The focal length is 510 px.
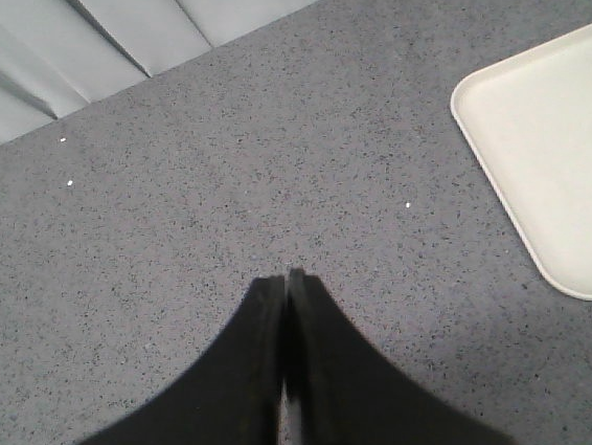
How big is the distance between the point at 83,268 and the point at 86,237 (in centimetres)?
3.7

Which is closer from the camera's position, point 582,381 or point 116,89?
point 582,381

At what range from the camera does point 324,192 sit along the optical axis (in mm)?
468

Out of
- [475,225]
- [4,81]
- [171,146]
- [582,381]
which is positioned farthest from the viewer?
[4,81]

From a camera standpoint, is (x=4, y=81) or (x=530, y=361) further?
(x=4, y=81)

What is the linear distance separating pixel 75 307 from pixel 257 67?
31.9cm

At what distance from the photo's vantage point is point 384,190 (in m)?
0.448

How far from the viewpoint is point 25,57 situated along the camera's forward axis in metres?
0.578

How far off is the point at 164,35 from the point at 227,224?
255 mm

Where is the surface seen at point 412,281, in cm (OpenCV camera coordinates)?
(9.0, 4.5, 40.3)

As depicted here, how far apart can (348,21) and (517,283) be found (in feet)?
1.103

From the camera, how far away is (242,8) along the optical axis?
588 millimetres

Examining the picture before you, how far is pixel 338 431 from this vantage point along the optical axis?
6.4 centimetres

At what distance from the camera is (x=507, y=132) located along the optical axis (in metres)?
0.429

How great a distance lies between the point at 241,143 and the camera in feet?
1.741

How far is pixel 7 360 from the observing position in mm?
505

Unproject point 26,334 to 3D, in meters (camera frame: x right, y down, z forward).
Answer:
(-0.266, 0.110, 0.513)

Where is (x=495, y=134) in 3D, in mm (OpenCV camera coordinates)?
(167, -74, 432)

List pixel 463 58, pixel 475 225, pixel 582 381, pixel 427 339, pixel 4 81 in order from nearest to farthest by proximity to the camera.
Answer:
1. pixel 582 381
2. pixel 427 339
3. pixel 475 225
4. pixel 463 58
5. pixel 4 81

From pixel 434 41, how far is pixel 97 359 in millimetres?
438

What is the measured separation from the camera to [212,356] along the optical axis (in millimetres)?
83

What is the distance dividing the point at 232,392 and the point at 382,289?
34.6cm

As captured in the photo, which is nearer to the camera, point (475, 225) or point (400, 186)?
point (475, 225)
